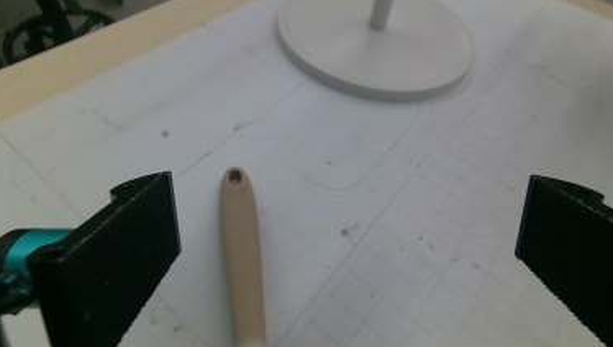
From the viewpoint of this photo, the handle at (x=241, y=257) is 8 in away.
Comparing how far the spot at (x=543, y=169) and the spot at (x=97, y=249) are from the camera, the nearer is the spot at (x=97, y=249).
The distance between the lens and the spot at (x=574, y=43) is 16 in.
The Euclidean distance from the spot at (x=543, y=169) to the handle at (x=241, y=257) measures 10 in.
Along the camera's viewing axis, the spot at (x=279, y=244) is 9 in out.
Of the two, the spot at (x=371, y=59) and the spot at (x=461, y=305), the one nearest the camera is the spot at (x=461, y=305).
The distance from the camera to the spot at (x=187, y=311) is 8 in.
